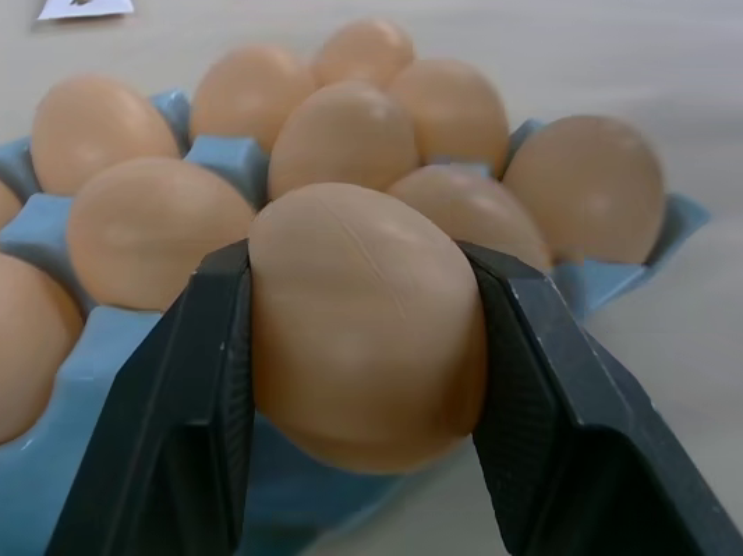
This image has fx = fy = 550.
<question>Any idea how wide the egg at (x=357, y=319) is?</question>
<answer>3.3 cm</answer>
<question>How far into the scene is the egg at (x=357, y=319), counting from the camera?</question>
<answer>7.6 cm</answer>
